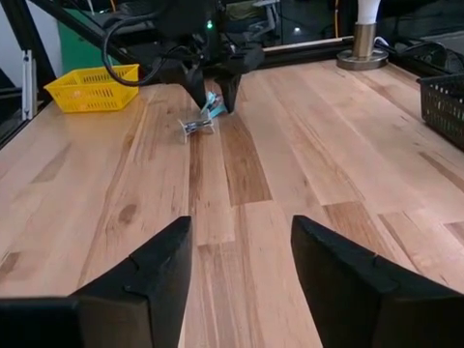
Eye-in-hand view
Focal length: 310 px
In this image, the black basket at (452,116) sits on the gripper's right.
Only counting the approach direction, the black basket at (452,116) is forward of the fingertip plane by 10.1 inches.
